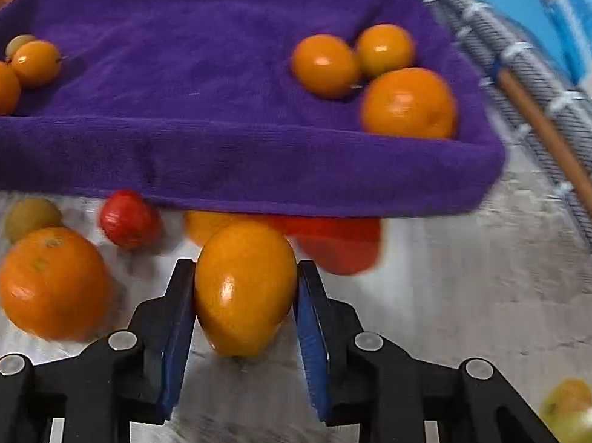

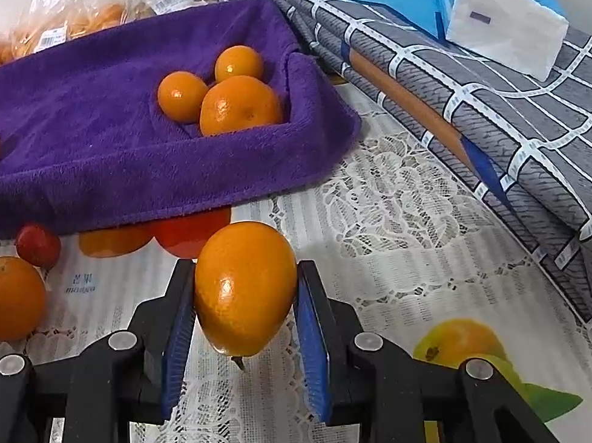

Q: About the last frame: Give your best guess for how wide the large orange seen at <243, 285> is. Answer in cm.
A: 3 centimetres.
